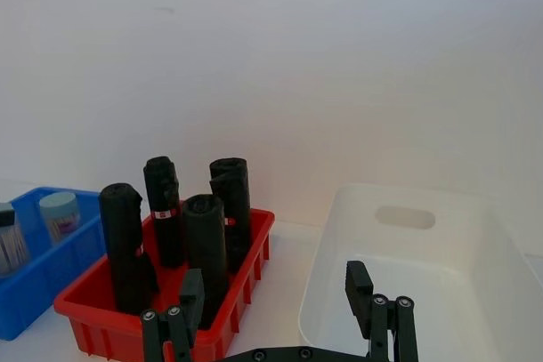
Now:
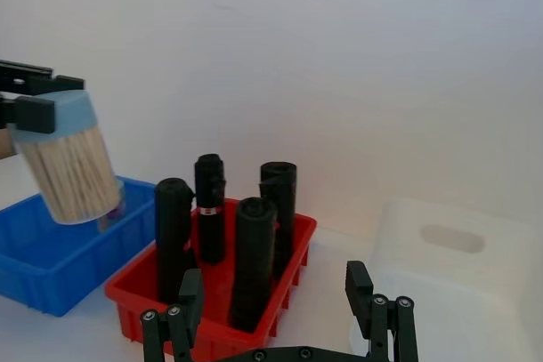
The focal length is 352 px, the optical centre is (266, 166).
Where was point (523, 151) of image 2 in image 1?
[462, 128]
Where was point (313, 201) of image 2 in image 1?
[272, 195]
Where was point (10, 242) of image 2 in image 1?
out of view
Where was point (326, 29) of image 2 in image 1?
[266, 24]
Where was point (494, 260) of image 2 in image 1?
[444, 234]
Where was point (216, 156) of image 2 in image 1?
[166, 158]
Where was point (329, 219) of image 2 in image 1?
[290, 211]
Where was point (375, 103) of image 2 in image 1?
[320, 93]
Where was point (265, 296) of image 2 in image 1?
[222, 293]
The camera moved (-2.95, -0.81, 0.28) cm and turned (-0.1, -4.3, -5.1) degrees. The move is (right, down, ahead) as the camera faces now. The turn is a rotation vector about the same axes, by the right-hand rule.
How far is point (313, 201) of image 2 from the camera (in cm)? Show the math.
Same point in image 1: (272, 195)
Lens distortion: small
With the camera's turn undone = (272, 195) rotated by (0.1, 4.3, 5.1) degrees = (296, 196)
Disparity in x = 296 - 313 = -17 px
Pixels from centre = 296 - 266 = 30 px
Depth = (focal length × move right - pixels from centre × move ahead) / disparity = (352 × (-2.95) - 30 × 0.28) / (-17) = (-1038.4 - 8.4) / (-17) = -1046.8 / (-17) = 61.6 cm
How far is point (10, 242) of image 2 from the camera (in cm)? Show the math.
Same point in image 1: out of view, so can't triangulate
Depth ≈ 49.3 cm
